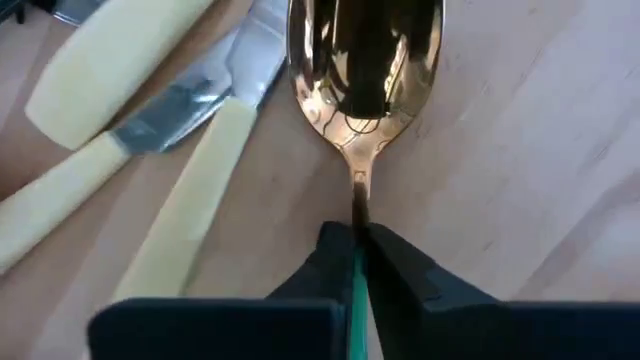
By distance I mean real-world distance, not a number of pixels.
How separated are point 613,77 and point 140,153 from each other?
0.536 ft

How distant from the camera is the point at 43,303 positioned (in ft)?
0.407

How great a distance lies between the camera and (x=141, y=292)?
4.77 inches

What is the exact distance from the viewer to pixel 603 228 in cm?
11.7

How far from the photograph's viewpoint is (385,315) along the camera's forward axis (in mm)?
69

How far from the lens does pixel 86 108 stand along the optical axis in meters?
0.107

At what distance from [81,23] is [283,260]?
105 millimetres

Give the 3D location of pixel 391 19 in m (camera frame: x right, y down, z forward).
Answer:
(0.020, -0.048, 0.094)

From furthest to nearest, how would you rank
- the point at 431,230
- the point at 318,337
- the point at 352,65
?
the point at 431,230
the point at 352,65
the point at 318,337

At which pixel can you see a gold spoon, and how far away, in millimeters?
(365, 69), 97 millimeters

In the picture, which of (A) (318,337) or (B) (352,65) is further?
(B) (352,65)

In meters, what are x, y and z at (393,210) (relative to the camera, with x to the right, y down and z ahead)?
(0.025, 0.010, 0.117)

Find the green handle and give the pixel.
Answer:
[357,232]

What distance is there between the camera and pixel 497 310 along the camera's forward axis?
3.5 centimetres

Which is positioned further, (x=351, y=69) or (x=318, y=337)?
(x=351, y=69)

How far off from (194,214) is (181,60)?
0.053 metres

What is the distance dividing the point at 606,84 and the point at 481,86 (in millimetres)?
42

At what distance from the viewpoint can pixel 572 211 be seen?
0.116 m

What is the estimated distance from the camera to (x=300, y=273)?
0.069 meters
